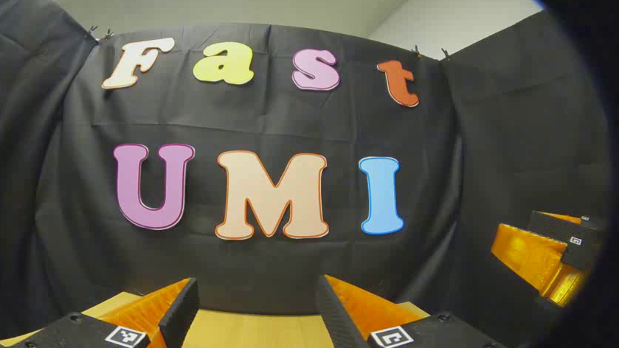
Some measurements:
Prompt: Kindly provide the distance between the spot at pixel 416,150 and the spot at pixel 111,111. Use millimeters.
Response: 1177 mm

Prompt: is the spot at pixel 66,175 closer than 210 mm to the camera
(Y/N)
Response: N

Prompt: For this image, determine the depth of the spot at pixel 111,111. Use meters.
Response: 0.609 m

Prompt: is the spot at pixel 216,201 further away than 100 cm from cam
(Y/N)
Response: N

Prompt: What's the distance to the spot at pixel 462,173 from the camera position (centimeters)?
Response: 82.8 cm

